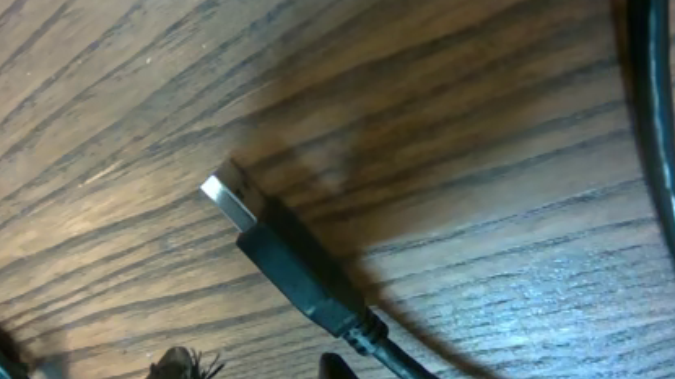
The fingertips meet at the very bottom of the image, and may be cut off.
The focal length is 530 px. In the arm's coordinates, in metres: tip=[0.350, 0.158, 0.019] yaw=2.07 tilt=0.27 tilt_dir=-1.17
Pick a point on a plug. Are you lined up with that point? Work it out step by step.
Plug: at (278, 246)
Spot straight below the gripper: (298, 292)
Error right in the image: about -0.002 m
Error up in the image: about 0.018 m
Image right, in the arm's axes = (cos(yaw), sin(yaw)) = (cos(2.07), sin(2.07)) = (-0.479, 0.878)
Image up, in the arm's axes = (-sin(yaw), cos(yaw)) = (-0.878, -0.479)
Move = error right * image right + error up * image up = -0.002 * (-0.479, 0.878) + 0.018 * (-0.878, -0.479) = (-0.015, -0.010) m
New position = tip + move = (0.350, 0.158) + (-0.015, -0.010) = (0.335, 0.148) m
Length of the move = sqrt((-0.015)^2 + (-0.010)^2) = 0.018 m
Lined up (within 0.02 m)? 0.018 < 0.02, so yes
